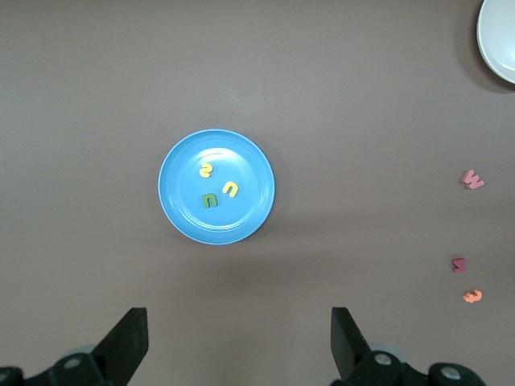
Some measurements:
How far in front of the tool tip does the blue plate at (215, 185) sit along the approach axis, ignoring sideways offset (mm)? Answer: ~387 mm
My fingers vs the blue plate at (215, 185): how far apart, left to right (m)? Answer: left by 0.068 m
